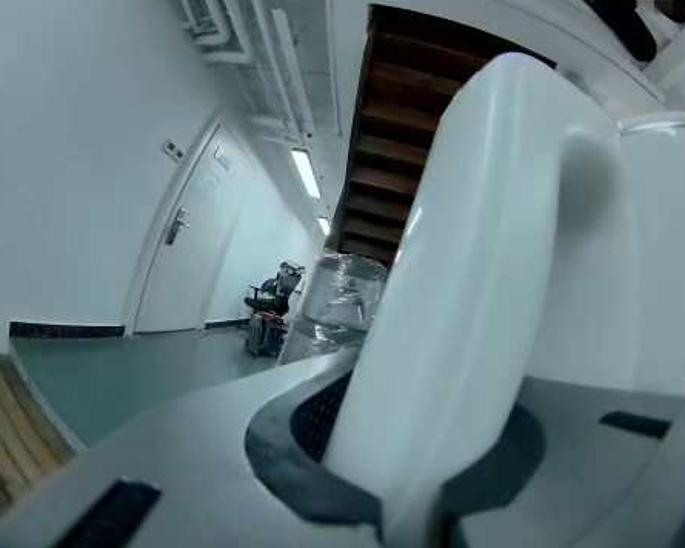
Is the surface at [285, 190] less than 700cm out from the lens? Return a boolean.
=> true
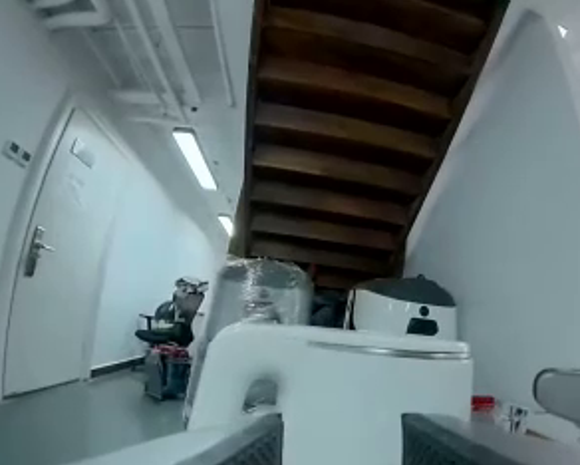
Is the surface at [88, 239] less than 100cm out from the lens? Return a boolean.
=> false
